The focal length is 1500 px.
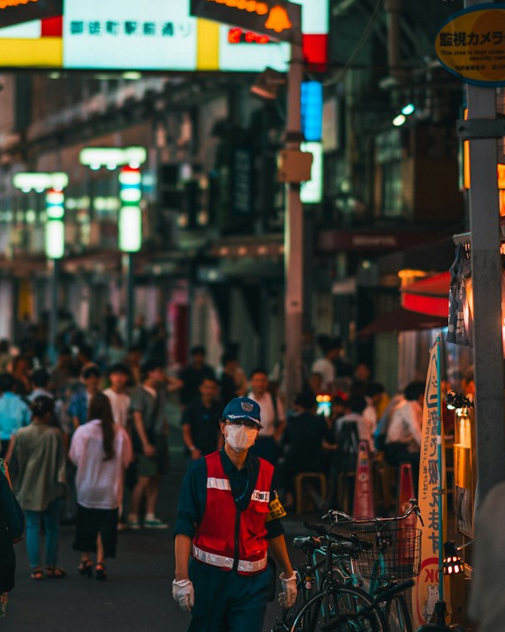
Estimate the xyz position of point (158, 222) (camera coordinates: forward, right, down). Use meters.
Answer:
(49.00, -3.07, -3.06)

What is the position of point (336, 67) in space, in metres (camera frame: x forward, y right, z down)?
(26.02, 1.45, -4.30)

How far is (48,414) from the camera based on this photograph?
14.3 metres

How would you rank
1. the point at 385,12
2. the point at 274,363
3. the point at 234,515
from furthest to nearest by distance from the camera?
the point at 274,363 > the point at 385,12 > the point at 234,515

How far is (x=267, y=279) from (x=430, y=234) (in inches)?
501

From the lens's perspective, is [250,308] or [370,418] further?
[250,308]

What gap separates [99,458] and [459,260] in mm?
4648

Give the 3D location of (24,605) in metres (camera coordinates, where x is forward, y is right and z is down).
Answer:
(12.67, -1.94, 2.46)

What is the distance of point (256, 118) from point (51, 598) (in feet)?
90.5

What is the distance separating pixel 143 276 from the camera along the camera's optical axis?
5297 centimetres

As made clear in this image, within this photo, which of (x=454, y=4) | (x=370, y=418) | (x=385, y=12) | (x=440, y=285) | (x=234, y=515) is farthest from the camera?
(x=385, y=12)

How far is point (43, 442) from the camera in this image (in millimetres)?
14157

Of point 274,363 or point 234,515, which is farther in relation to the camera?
point 274,363

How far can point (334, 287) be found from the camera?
1301 inches

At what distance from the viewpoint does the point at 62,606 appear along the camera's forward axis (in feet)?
41.5

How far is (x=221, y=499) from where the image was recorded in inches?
319

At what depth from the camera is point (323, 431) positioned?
731 inches

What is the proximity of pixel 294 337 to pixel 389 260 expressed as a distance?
243 cm

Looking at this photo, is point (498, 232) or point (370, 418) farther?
point (370, 418)

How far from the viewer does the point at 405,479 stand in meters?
14.9

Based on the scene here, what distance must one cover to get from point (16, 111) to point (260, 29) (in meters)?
48.2

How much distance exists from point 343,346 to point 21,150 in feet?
116

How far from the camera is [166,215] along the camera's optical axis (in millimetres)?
48321
